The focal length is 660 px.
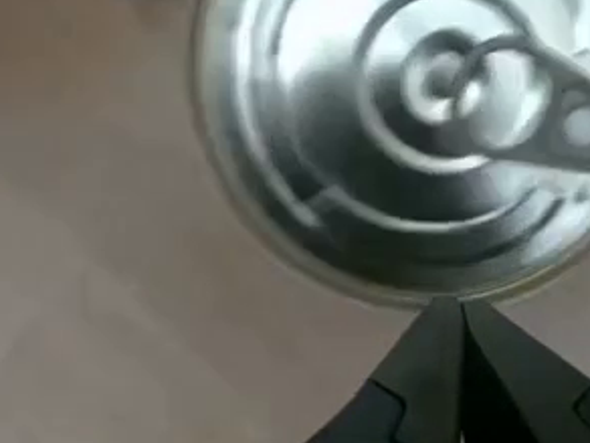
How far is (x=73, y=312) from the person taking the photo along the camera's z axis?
6.65 inches

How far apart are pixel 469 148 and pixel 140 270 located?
0.084 metres

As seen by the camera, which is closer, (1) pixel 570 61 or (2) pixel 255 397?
(1) pixel 570 61

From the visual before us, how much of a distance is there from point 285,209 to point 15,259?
2.60 inches

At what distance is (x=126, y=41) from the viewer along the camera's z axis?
160mm

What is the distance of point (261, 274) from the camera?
0.533 ft

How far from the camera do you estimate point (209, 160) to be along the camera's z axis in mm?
161

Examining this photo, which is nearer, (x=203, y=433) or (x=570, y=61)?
(x=570, y=61)

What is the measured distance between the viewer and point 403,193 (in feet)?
0.507

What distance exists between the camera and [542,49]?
146 millimetres

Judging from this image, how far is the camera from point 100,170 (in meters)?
0.164

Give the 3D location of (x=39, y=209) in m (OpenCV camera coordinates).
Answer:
(-0.060, -0.003, 0.167)

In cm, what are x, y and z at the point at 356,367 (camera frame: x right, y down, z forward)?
(1.6, 3.6, 16.2)

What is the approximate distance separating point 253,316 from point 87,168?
0.053 meters

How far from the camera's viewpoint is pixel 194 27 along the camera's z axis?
15.8 centimetres

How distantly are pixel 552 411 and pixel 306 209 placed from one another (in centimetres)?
9.9
